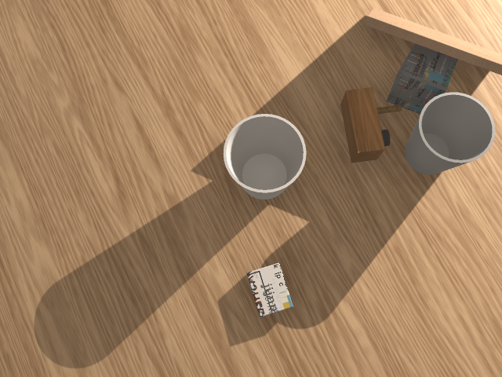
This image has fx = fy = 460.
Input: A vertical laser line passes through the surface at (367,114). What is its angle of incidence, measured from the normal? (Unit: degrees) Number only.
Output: 0
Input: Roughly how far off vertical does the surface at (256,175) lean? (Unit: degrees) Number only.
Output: 90
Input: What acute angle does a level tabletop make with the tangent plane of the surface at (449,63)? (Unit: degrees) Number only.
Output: 0
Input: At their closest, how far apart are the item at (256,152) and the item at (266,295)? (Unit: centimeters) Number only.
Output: 7.7
